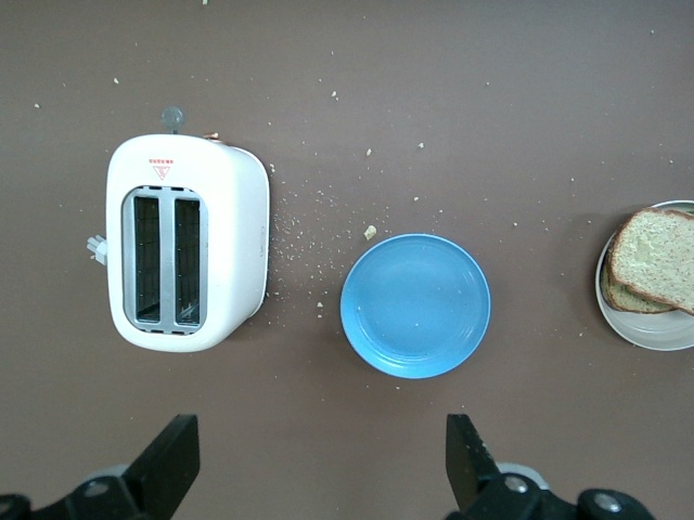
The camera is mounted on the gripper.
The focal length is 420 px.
Prompt: Who is nearer to the camera, the white toaster or the blue plate? Answer in a sentence.
Response: In this photo, of the white toaster and the blue plate, the one closer to the camera is the white toaster.

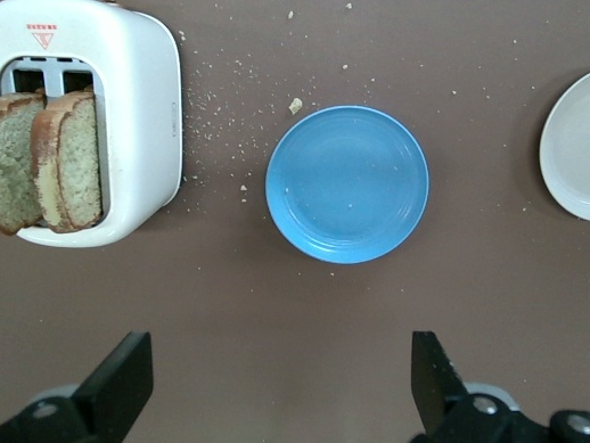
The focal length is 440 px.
Prompt: Who is nearer to the camera, the blue plate or the white toaster? Answer in a sentence.
Response: In this photo, of the blue plate and the white toaster, the one closer to the camera is the white toaster.

